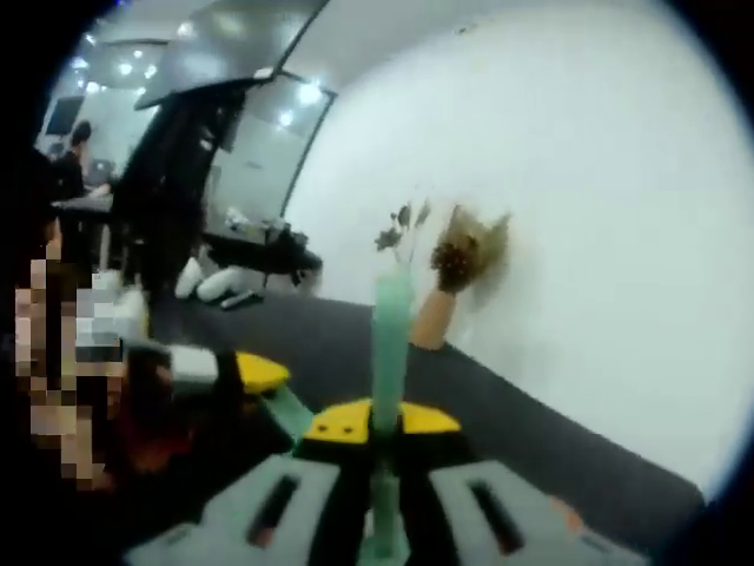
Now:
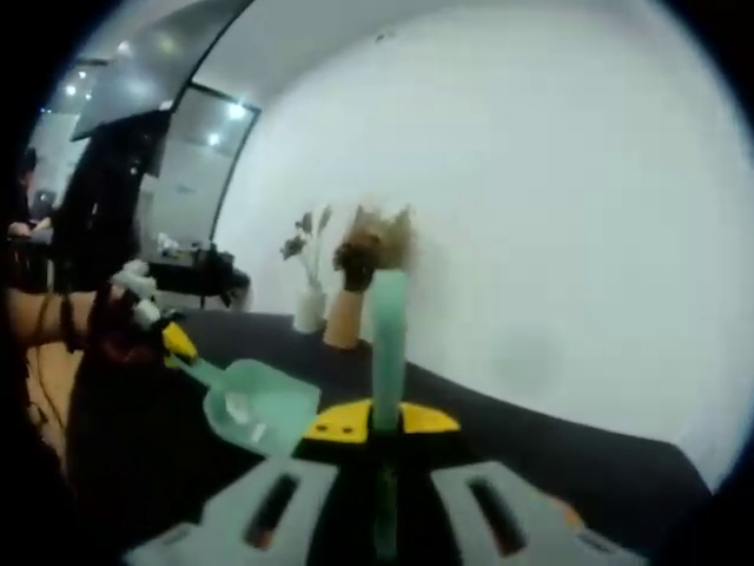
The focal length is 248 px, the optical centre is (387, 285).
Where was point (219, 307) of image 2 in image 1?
[287, 286]
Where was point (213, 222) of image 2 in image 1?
[285, 200]
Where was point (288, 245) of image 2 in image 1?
[383, 237]
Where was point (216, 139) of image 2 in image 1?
[289, 120]
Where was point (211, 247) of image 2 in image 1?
[285, 226]
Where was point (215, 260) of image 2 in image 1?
[287, 239]
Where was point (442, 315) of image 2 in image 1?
[528, 327]
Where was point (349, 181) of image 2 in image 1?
[440, 175]
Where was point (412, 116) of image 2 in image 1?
[507, 117]
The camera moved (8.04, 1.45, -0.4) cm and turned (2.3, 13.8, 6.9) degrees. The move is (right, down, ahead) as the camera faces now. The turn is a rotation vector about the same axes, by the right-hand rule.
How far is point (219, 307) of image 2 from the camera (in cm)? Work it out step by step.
Match in image 1: (287, 286)
Lens distortion: too large to triangulate
Estimated depth ≈ 150.7 cm
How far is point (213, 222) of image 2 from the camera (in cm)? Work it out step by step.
Match in image 1: (285, 200)
Lens distortion: too large to triangulate
Estimated depth ≈ 182.4 cm
